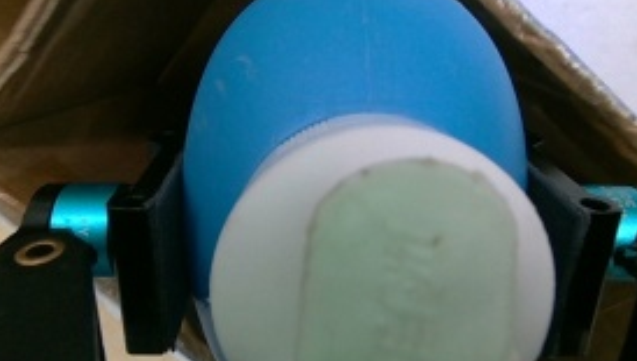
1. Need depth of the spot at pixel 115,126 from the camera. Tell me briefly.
17.4 centimeters.
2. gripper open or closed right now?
The jaws are apart, with a blue container between them.
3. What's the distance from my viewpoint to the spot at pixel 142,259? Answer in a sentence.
Its depth is about 7.9 centimeters.
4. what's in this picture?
A close view of a blue container with a white lid between two black gripper jaws, with cardboard behind it.
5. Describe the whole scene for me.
A blue bottle-like container with a round white cap sits between two black gripper jaws with teal fittings. The cap has a pale green patch on top with faint lettering. Brown cardboard surrounds it, with a pale surface in the top right corner.
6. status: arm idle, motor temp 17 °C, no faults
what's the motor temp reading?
17 °C
